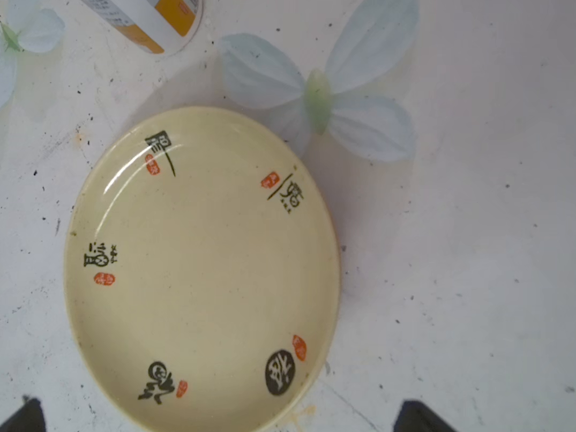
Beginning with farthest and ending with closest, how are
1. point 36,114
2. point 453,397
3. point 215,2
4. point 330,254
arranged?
point 36,114
point 215,2
point 453,397
point 330,254

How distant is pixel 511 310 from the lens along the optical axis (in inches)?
6.92

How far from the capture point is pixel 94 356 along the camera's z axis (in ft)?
0.602

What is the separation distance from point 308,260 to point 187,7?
145 mm

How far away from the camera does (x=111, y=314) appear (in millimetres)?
193

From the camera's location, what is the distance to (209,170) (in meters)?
0.186

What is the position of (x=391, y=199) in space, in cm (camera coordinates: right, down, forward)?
(4.7, -0.7, 18.7)

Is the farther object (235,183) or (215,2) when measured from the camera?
(215,2)

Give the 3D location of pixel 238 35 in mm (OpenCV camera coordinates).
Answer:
(-30, -97, 205)

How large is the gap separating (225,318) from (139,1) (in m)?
0.153

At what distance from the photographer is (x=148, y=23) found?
0.179 metres

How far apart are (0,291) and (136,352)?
0.141 meters

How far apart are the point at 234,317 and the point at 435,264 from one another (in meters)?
0.097

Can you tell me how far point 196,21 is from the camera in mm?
205

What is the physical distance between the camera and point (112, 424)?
8.45 inches

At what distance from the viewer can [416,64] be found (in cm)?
18.7

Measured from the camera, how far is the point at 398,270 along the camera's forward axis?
0.609 feet

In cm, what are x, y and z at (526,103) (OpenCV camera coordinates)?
(10.0, -4.5, 17.8)

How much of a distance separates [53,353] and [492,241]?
0.266 metres

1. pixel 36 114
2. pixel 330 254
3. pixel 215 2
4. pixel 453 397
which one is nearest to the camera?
pixel 330 254

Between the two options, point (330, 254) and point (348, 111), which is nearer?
point (330, 254)

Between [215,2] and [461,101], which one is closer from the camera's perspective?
[461,101]

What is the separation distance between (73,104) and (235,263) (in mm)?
161
